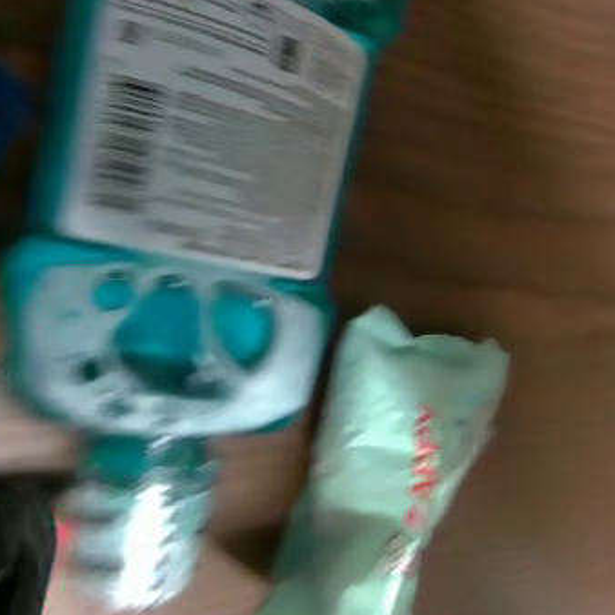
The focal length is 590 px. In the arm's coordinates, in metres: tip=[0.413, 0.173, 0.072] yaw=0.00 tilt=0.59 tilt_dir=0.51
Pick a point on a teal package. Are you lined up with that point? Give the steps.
Teal package: pixel (166, 335)
Spot straight below the gripper: (221, 432)
Gap right in the picture ≈ -0.013 m
Gap up in the picture ≈ 0.024 m
Picture right, in the arm's axes = (cos(yaw), sin(yaw)) = (cos(0.00), sin(0.00)) = (1.000, 0.000)
Picture up, in the arm's axes = (-sin(yaw), cos(yaw)) = (0.000, 1.000)
Move = gap right × picture right + gap up × picture up = -0.013 × (1.000, 0.000) + 0.024 × (0.000, 1.000) = (-0.013, 0.024) m
Target = tip + move = (0.413, 0.173) + (-0.013, 0.024) = (0.400, 0.197) m
Length of the move = √((-0.013)² + 0.024²) = 0.027 m
Lined up (within 0.02 m)? 0.027 ≥ 0.02, so no
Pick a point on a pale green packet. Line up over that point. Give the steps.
Pale green packet: pixel (401, 461)
Spot straight below the gripper: (221, 432)
Gap right in the picture ≈ 0.047 m
Gap up in the picture ≈ -0.016 m
Picture right, in the arm's axes = (cos(yaw), sin(yaw)) = (cos(0.00), sin(0.00)) = (1.000, 0.000)
Picture up, in the arm's axes = (-sin(yaw), cos(yaw)) = (0.000, 1.000)
Move = gap right × picture right + gap up × picture up = 0.047 × (1.000, 0.000) + (-0.016) × (0.000, 1.000) = (0.047, -0.016) m
Target = tip + move = (0.413, 0.173) + (0.047, -0.016) = (0.460, 0.157) m
Length of the move = √(0.047² + (-0.016)²) = 0.050 m
Lined up to begin with (within 0.02 m)? 0.050 ≥ 0.02, so no
